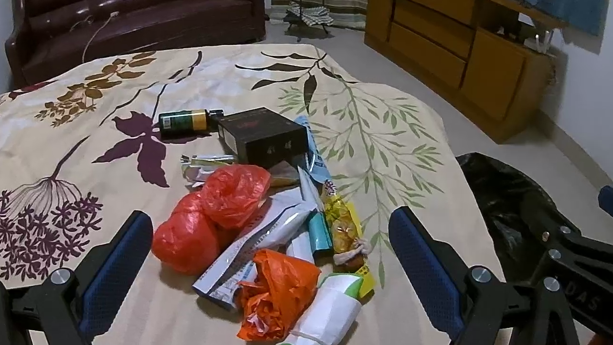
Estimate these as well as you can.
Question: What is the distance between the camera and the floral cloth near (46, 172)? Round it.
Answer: 25 cm.

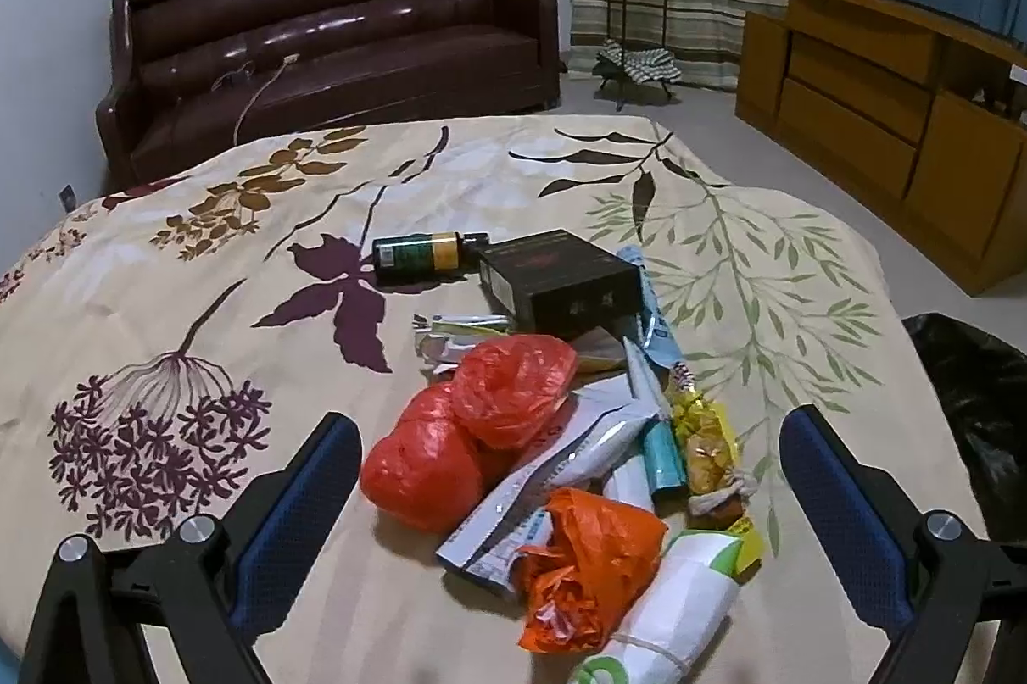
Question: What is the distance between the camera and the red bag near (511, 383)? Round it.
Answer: 19 cm.

